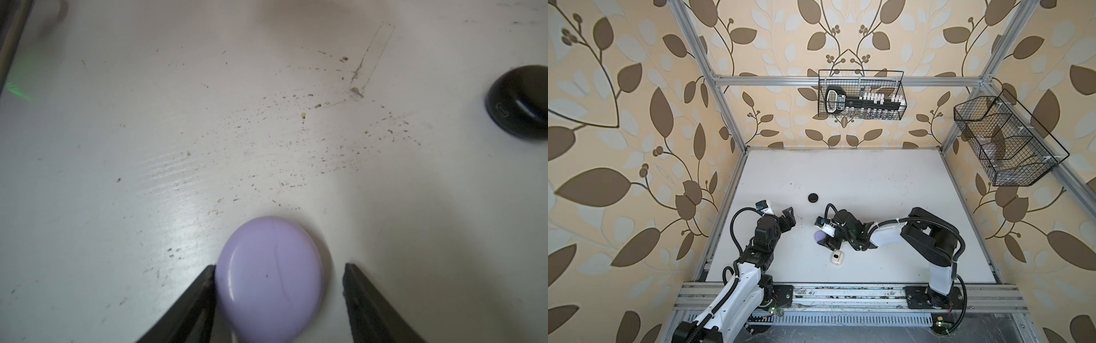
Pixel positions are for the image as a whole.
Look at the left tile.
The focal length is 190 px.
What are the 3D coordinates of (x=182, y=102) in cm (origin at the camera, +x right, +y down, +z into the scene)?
(-7.3, -4.5, 14.2)

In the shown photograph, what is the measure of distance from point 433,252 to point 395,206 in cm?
2.8

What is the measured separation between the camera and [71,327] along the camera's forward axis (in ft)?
0.303

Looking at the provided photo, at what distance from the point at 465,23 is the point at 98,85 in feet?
1.025

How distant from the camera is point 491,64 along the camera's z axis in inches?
6.03

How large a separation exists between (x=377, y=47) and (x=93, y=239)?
9.16 inches

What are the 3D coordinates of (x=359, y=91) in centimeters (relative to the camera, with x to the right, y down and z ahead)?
(5.8, -5.2, 14.4)

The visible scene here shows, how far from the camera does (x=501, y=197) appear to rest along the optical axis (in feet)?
0.374

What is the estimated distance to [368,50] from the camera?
0.160m

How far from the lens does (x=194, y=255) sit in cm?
10.3

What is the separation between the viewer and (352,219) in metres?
0.110

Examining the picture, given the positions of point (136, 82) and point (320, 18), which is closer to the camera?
point (136, 82)

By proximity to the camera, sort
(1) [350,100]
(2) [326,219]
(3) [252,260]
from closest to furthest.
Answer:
(3) [252,260], (2) [326,219], (1) [350,100]

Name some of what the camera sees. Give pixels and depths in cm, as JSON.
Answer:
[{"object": "lavender case", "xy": [270, 285], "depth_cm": 8.1}]

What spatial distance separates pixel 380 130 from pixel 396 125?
1.2 centimetres

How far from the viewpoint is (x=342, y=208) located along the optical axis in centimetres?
11.2

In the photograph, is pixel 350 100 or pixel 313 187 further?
pixel 350 100

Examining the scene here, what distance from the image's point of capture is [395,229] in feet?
0.353
